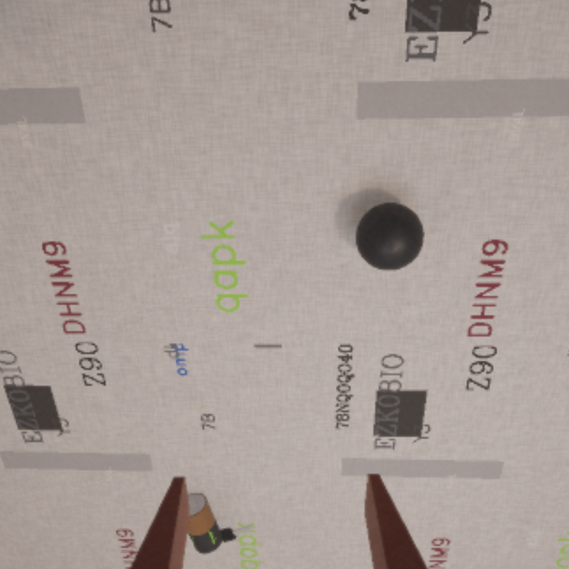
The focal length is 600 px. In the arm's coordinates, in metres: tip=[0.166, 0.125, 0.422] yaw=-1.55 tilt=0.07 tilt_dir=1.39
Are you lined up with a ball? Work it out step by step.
Ball: pixel (390, 236)
Spot straight below the gripper: (303, 120)
Offset right in the picture ≈ 0.064 m
Offset up in the picture ≈ -0.068 m
Picture right, in the arm's axes = (cos(yaw), sin(yaw)) = (cos(-1.55), sin(-1.55)) = (0.021, -1.000)
Picture up, in the arm's axes = (-sin(yaw), cos(yaw)) = (1.000, 0.021)
Move = offset right · picture right + offset up · picture up = 0.064 · (0.021, -1.000) + (-0.068) · (1.000, 0.021) = (-0.067, -0.065) m
Target = tip + move = (0.166, 0.125) + (-0.067, -0.065) = (0.099, 0.060) m
Length of the move = √((-0.067)² + (-0.065)²) = 0.093 m
Lined up (within 0.02 m)? 0.093 ≥ 0.02, so no
